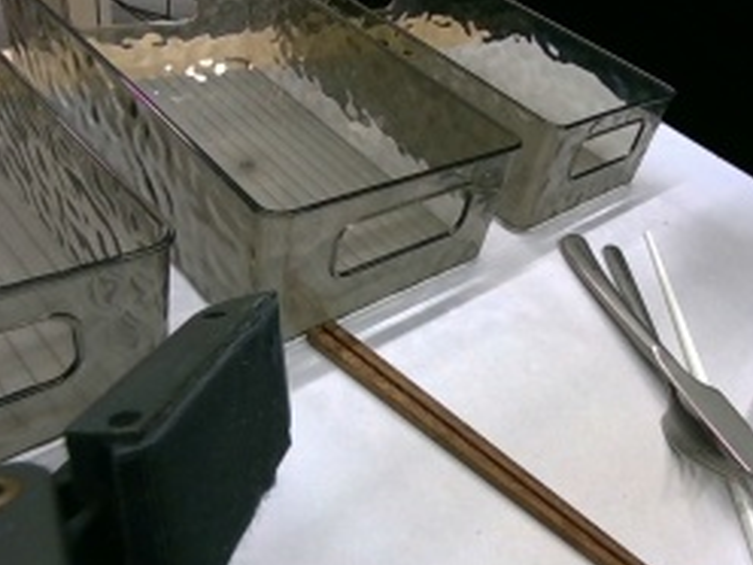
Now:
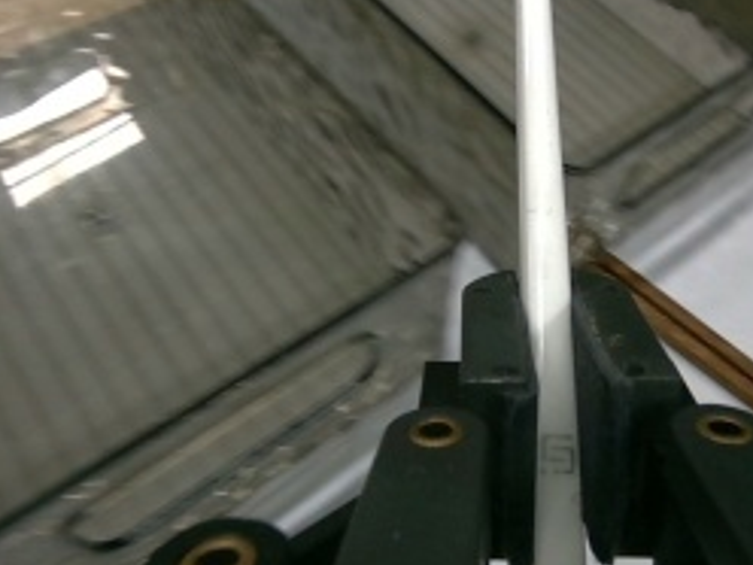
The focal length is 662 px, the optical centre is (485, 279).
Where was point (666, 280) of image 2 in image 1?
[382, 347]
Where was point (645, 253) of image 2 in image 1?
[368, 327]
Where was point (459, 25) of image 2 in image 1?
[240, 156]
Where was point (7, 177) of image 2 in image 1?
out of view
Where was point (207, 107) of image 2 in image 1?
out of view
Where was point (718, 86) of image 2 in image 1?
[405, 179]
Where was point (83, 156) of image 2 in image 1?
out of view
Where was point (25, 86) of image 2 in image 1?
out of view
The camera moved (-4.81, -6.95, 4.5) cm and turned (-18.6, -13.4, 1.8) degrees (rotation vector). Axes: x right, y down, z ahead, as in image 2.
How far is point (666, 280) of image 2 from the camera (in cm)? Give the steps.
Same point in image 1: (382, 347)
Lens distortion: small
Corrected for the turn = (382, 347) rotated by (18.6, 13.4, -1.8) degrees = (537, 130)
Shift in y = 130 - 280 = -150 px
Pixels from centre = 130 - 279 = -149 px
Depth = (focal length × move down - pixels from centre × move ahead) / shift = (662 × (-6.95) - (-149) × 4.5) / (-150) = (-4600.9 - (-670.5)) / (-150) = -3930.4 / (-150) = 26.2 cm
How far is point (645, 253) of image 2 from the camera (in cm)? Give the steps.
Same point in image 1: (368, 327)
Lens distortion: small
Corrected for the turn = (368, 327) rotated by (18.6, 13.4, -1.8) degrees = (522, 110)
Shift in y = 110 - 253 = -143 px
Pixels from centre = 110 - 279 = -169 px
Depth = (focal length × move down - pixels from centre × move ahead) / shift = (662 × (-6.95) - (-169) × 4.5) / (-143) = (-4600.9 - (-760.5)) / (-143) = -3840.4 / (-143) = 26.9 cm
